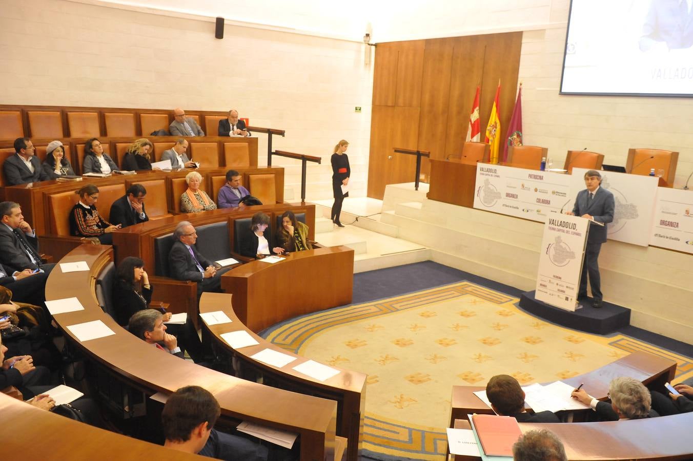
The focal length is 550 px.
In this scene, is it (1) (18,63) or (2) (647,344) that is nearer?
(2) (647,344)

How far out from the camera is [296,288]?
17.7 ft

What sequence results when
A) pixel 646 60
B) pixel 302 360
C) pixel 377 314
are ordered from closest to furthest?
pixel 302 360, pixel 377 314, pixel 646 60

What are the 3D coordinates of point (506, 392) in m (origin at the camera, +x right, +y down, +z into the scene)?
(0.72, 0.73, 2.48)

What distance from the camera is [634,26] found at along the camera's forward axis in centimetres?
714

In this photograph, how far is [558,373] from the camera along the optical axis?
4.63m

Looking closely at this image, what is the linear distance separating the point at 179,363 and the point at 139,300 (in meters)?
1.59

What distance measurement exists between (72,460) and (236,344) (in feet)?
5.18

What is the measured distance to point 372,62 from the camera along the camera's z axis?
11156 millimetres

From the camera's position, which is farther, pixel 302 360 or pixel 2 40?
pixel 2 40

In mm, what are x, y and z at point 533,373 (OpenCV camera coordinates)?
(1569, 1196, 4605)

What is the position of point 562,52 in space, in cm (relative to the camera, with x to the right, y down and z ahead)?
(314, -259, 800)

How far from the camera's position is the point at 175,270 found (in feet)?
15.6

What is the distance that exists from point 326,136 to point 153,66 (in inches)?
140

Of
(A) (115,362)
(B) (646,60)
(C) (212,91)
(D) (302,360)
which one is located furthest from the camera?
(C) (212,91)

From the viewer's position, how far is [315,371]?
2.81 m

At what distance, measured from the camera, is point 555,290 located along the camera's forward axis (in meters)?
5.84

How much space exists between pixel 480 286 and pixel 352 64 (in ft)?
19.2

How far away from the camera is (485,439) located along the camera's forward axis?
7.09 ft

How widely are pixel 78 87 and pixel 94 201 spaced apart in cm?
360

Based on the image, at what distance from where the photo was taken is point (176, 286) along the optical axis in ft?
15.4

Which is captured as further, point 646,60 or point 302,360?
point 646,60

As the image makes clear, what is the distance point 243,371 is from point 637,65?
6.74 metres
